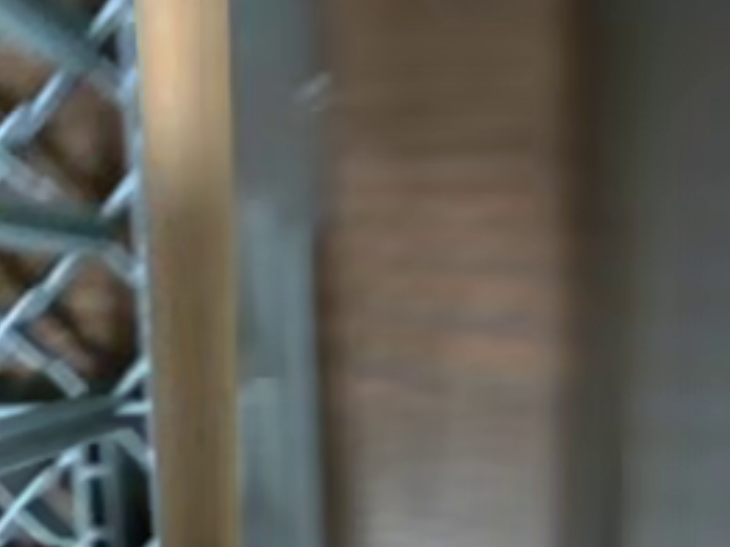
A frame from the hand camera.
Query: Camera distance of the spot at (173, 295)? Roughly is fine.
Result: roughly 83 millimetres
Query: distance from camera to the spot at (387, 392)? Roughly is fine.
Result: roughly 262 millimetres
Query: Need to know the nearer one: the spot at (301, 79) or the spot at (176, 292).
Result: the spot at (176, 292)
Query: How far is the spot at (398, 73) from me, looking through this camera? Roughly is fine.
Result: roughly 265 millimetres
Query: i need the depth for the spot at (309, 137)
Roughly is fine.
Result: roughly 267 millimetres
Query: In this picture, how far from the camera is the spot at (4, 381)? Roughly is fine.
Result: roughly 259 millimetres
